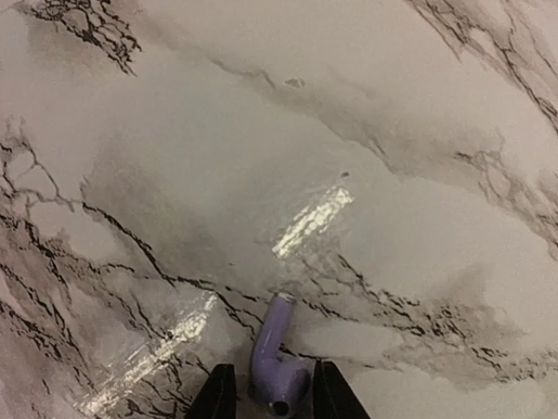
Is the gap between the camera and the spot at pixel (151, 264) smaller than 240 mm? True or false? true
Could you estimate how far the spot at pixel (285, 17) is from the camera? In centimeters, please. About 12.0 cm.
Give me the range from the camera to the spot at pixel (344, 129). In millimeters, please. Approximately 114 mm.
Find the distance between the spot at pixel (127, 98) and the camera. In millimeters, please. Roughly 110 mm from the viewpoint.
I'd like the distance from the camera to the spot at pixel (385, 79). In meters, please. The depth is 0.119 m.
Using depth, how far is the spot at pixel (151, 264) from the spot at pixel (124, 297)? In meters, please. 0.013 m or so.
